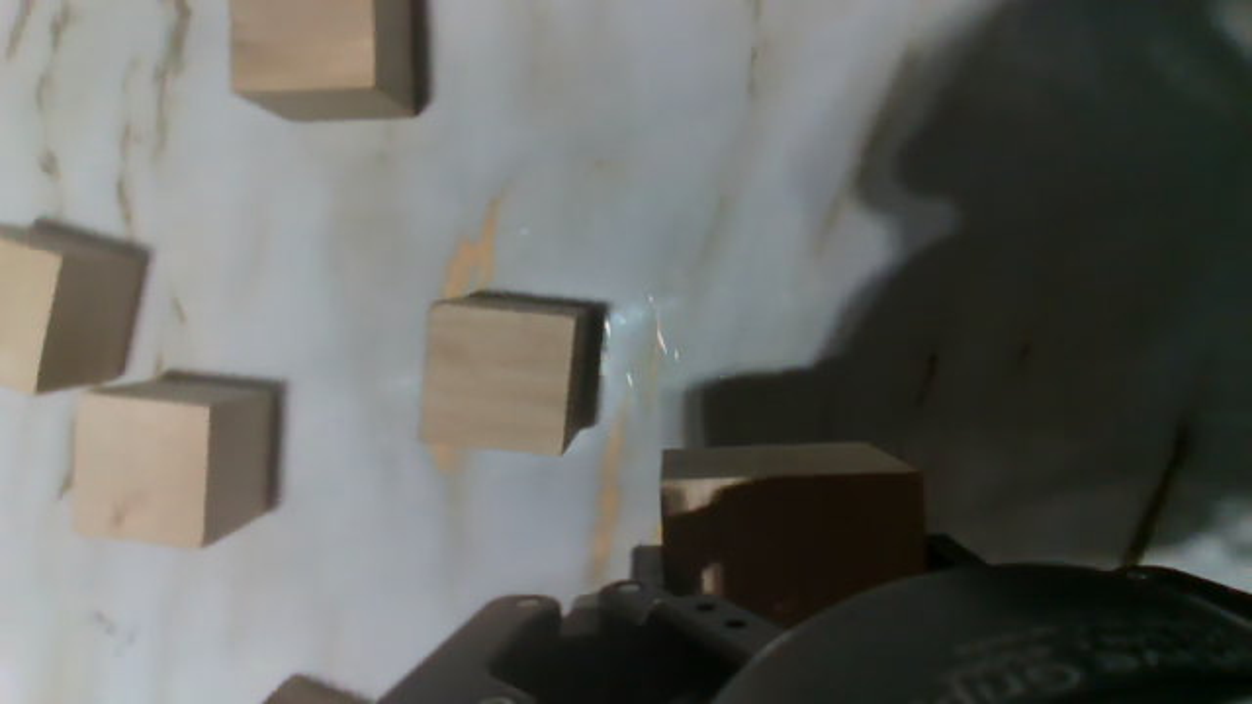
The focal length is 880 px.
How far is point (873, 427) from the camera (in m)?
0.34
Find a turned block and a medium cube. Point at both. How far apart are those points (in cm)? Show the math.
Turned block: pixel (171, 433), depth ≈ 30.6 cm
Medium cube: pixel (319, 49), depth ≈ 29.6 cm
Offset across the image ≈ 14.0 cm
Depth offset = 30.6 − 29.6 = 1.0 cm
Straight-line distance = √(offset across the image² + depth offset²) = √(14.0² + 1.0²) = 14.0 cm
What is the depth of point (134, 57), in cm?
34.7
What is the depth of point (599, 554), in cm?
35.2
